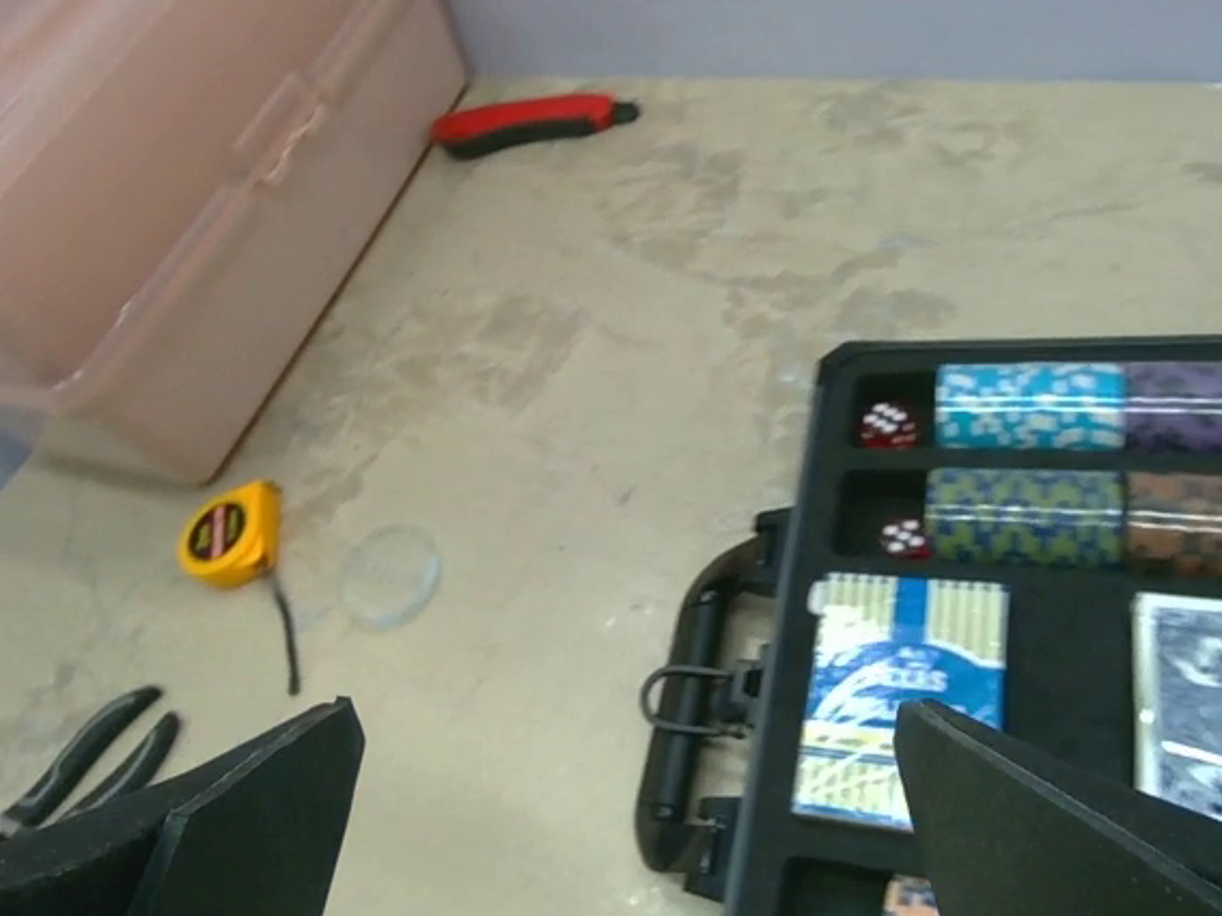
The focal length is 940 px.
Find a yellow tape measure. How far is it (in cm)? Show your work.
Pixel: (227, 539)
Endpoints: (229, 492), (229, 587)
Apparent size = 587 - 492 = 95 px
Actual size ≈ 5.8 cm
Distance = focal length · actual size / apparent size = 940 · 5.8 / 95 = 57.4 cm
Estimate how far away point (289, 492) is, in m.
0.573
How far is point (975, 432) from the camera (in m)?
0.376
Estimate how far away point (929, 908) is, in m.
0.283
